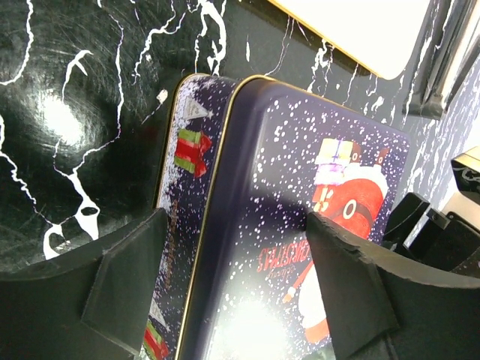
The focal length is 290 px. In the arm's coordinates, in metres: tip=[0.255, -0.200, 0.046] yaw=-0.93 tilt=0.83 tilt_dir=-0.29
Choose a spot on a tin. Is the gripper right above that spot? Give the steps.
Tin: at (262, 153)
Going straight down, the gripper lands at: (237, 220)
Gap right in the picture ~ -0.006 m, ignoring height (the point only appears right of the landing spot because of the viewpoint)
Gap up in the picture ~ 0.042 m
Picture right, in the arm's axes = (cos(yaw), sin(yaw)) = (cos(-0.93), sin(-0.93)) = (0.598, -0.802)
Picture up, in the arm's axes = (-sin(yaw), cos(yaw)) = (0.802, 0.598)
Move = gap right * picture right + gap up * picture up = -0.006 * (0.598, -0.802) + 0.042 * (0.802, 0.598) = (0.030, 0.030) m
New position = tip + move = (0.255, -0.200) + (0.030, 0.030) = (0.285, -0.170) m
Distance to move = sqrt(0.030**2 + 0.030**2) = 0.042 m
Lined up (within 0.02 m)? 0.042 >= 0.02, so no
